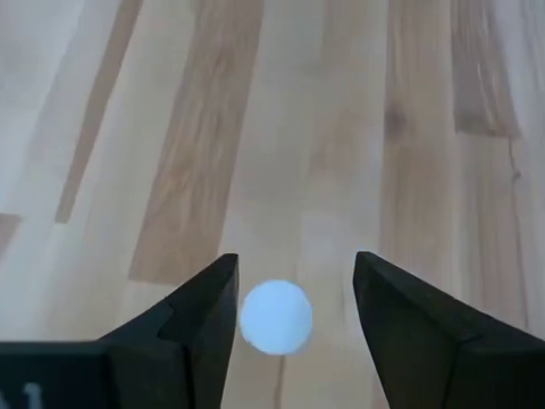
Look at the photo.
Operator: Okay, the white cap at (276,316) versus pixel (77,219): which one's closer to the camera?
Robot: the white cap at (276,316)
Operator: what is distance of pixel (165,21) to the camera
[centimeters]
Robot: approximately 26.3 centimeters
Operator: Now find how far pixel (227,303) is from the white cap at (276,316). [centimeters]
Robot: approximately 5.0 centimeters
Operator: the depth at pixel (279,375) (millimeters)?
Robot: approximately 182 millimeters
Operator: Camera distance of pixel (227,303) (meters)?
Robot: approximately 0.087 meters
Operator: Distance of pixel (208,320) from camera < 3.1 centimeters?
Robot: no
